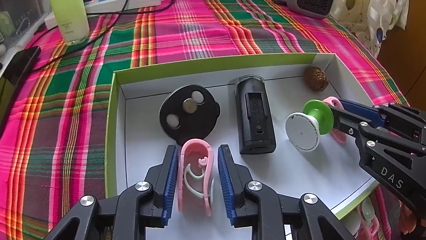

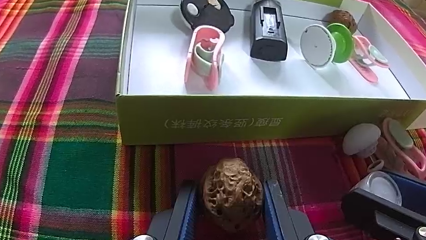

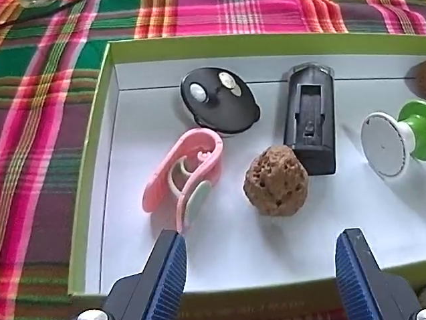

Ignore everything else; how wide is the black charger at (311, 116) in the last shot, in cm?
About 2.5 cm.
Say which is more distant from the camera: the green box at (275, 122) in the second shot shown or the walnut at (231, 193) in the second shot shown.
The green box.
